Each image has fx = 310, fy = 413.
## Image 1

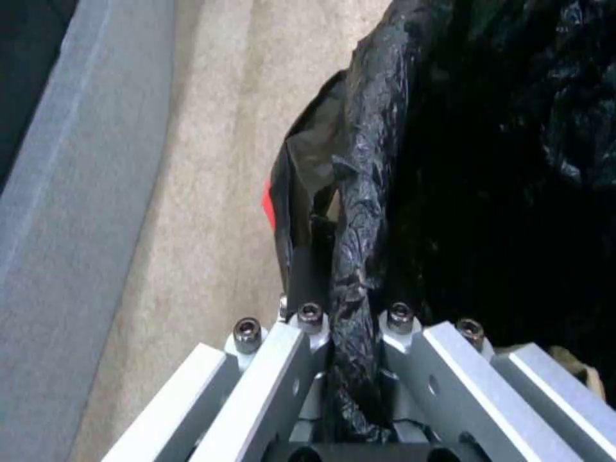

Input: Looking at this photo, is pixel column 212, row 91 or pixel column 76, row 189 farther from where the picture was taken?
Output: Pixel column 212, row 91.
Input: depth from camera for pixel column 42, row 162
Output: 34.1 cm.
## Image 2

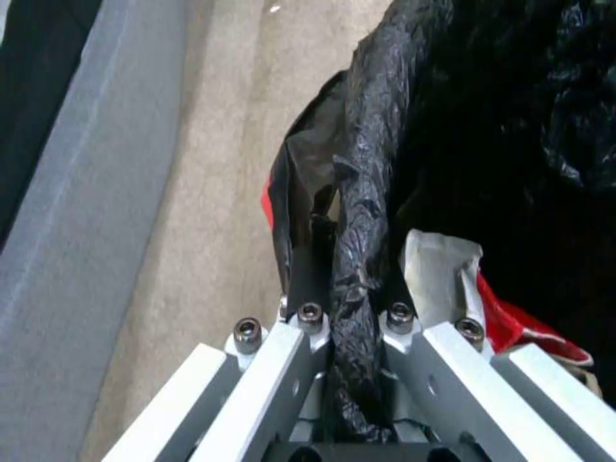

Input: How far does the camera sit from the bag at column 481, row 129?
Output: 19.3 cm.
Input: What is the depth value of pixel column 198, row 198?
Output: 54.6 cm.
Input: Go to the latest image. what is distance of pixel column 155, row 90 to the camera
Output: 51.8 cm.
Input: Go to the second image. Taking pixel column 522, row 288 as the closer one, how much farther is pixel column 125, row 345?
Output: 23.9 cm.
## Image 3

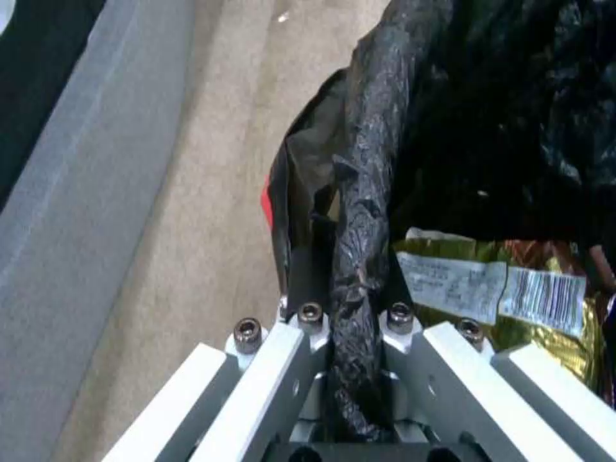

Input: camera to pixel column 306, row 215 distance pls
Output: 13.3 cm.
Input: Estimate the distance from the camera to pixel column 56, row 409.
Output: 39.3 cm.
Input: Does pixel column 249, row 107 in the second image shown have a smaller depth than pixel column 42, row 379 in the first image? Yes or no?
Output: No.
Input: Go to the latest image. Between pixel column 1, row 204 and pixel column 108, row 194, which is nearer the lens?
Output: Pixel column 1, row 204.
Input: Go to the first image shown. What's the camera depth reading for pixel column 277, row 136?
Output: 54.3 cm.
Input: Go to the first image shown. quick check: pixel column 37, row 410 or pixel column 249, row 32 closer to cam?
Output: Pixel column 37, row 410.
